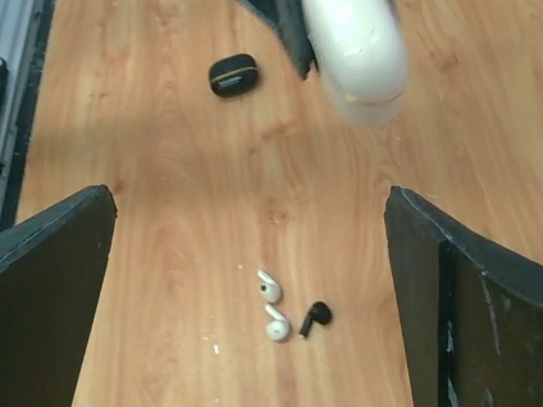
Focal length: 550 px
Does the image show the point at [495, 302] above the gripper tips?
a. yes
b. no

b

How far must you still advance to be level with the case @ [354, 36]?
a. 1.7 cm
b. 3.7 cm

b

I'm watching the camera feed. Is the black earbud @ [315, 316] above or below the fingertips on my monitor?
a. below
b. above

a

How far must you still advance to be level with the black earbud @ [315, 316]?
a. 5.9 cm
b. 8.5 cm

b

